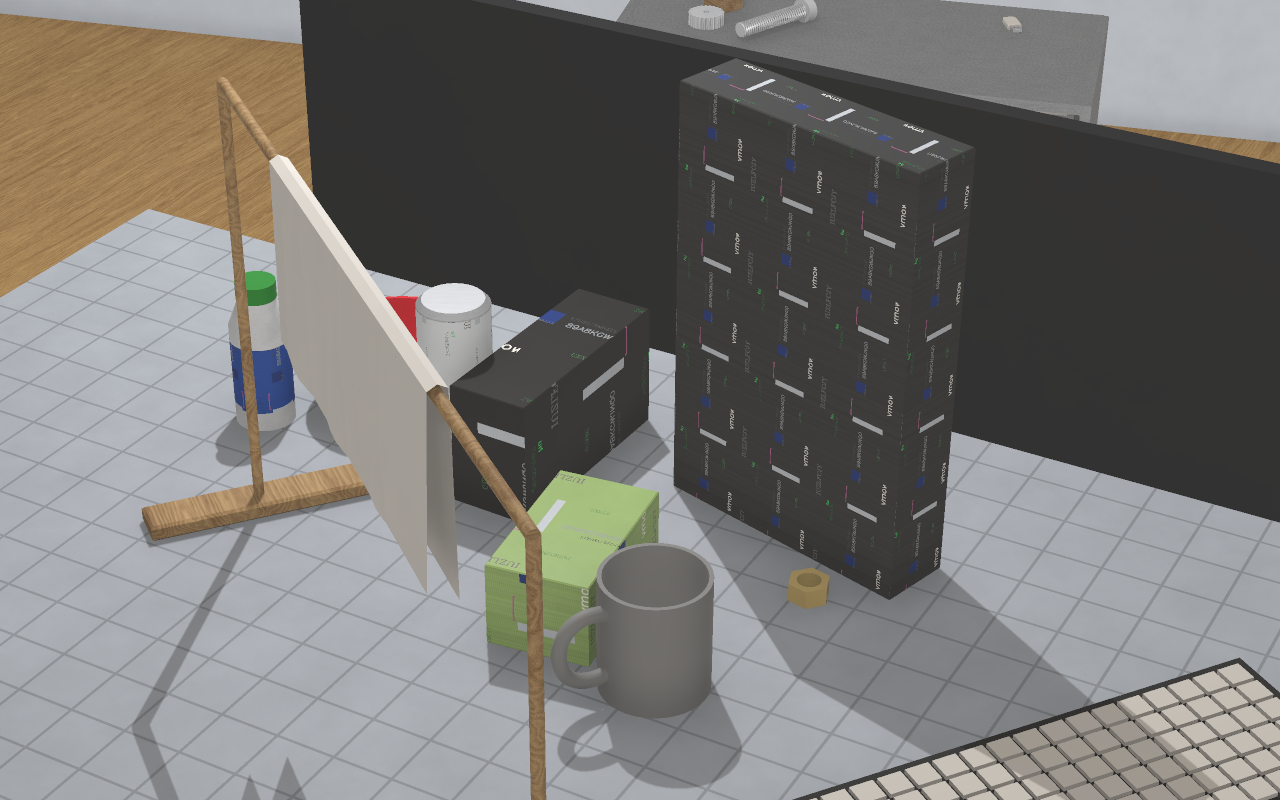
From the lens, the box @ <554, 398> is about 165 cm away.
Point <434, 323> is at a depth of 165 cm.
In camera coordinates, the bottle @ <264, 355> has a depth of 174 cm.
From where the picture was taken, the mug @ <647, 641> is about 145 cm away.
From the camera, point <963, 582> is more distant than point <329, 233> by 29 cm.
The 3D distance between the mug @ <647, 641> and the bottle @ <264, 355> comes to 44 cm.
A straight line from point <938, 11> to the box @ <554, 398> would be 160 cm long.
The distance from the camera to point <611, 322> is 172 cm.
